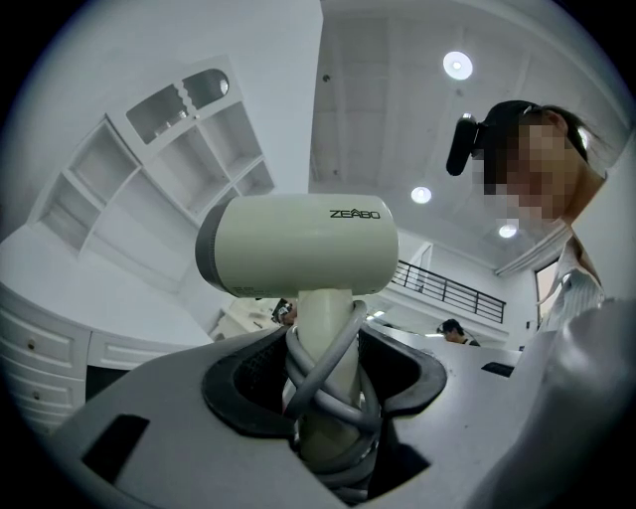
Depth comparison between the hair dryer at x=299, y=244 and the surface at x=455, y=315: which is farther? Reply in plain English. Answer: The surface at x=455, y=315 sits farther back.
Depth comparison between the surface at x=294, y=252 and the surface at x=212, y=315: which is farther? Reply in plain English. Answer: The surface at x=212, y=315 sits farther back.
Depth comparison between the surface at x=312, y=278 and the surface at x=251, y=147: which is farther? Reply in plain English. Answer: The surface at x=251, y=147 sits farther back.
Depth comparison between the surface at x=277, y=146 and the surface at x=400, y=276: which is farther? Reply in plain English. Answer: The surface at x=400, y=276 sits farther back.
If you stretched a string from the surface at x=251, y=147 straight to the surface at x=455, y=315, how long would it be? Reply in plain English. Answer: Approximately 5467 millimeters.
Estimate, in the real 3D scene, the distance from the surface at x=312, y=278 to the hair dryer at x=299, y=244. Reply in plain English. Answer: About 20 millimeters.
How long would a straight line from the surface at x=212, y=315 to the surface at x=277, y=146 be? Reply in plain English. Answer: Straight line: 1796 millimeters.
